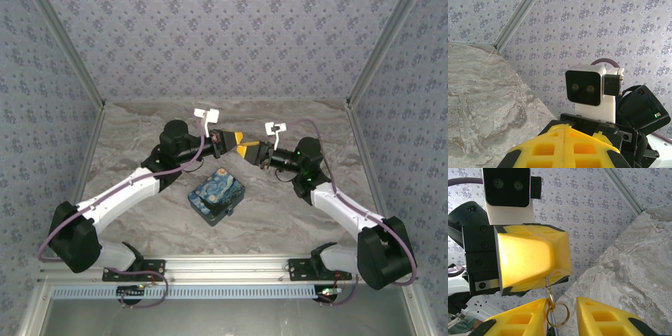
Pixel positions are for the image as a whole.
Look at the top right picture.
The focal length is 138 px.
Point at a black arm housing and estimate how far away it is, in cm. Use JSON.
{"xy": [640, 108], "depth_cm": 19.9}
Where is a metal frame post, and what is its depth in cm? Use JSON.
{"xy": [512, 22], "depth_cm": 70.4}
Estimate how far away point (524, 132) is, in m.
0.491
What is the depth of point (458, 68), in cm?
47.5
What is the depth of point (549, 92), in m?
0.748
